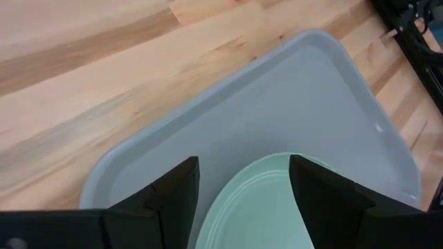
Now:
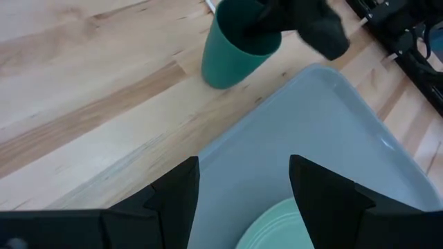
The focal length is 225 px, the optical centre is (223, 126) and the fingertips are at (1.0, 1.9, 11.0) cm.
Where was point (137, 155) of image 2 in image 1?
[122, 101]
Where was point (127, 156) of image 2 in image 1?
[111, 100]
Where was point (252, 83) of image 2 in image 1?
[248, 41]
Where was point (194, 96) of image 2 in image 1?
[186, 48]
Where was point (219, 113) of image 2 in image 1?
[211, 68]
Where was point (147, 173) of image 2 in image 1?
[132, 119]
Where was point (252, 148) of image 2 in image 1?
[243, 105]
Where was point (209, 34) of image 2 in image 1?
out of view
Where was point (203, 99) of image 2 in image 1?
[196, 52]
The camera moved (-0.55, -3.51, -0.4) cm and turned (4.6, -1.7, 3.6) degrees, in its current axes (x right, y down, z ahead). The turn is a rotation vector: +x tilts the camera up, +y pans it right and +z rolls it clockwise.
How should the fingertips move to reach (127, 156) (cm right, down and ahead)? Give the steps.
Same point in image 1: (111, 100)
Lens distortion: small
With the camera's turn undone = (111, 100) rotated by (-4.6, 1.7, -3.6) degrees = (119, 125)
Parallax in y = 125 - 156 = -31 px
Pixels from centre = 125 - 126 = -1 px
Depth = (focal length · move down - pixels from centre · move ahead) / parallax = (225 · (-3.51) - (-1) · (-0.4)) / (-31) = (-789.75 - 0.4) / (-31) = -790.15 / (-31) = 25.5 cm
Right of the camera = (x - centre x) · depth / focal length = (127 - 223) · 25.5 / 225 = -10.9 cm
Down from the camera = (y - centre y) · depth / focal length = (156 - 126) · 25.5 / 225 = 3.4 cm
From the fingertips = (right, down, depth) - fingertips = (-10.9, 3.4, 25.5) - (1.0, 1.9, 11.0) = (-11.9, 1.5, 14.5) cm
Is that point where the fingertips would close? no
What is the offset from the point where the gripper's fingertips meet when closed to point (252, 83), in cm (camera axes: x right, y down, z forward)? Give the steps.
Same point in image 1: (248, 41)
Lens distortion: small
With the camera's turn undone = (248, 41) rotated by (-4.6, 1.7, -3.6) degrees = (249, 59)
Parallax in y = 59 - 83 = -24 px
Pixels from centre = 59 - 126 = -67 px
Depth = (focal length · move down - pixels from centre · move ahead) / parallax = (225 · (-3.51) - (-67) · (-0.4)) / (-24) = (-789.75 - 26.8) / (-24) = -816.55 / (-24) = 34.0 cm
Right of the camera = (x - centre x) · depth / focal length = (252 - 223) · 34.0 / 225 = 4.4 cm
Down from the camera = (y - centre y) · depth / focal length = (83 - 126) · 34.0 / 225 = -6.5 cm
From the fingertips = (right, down, depth) - fingertips = (4.4, -6.5, 34.0) - (1.0, 1.9, 11.0) = (3.4, -8.4, 23.0) cm
Is that point where the fingertips would close? no
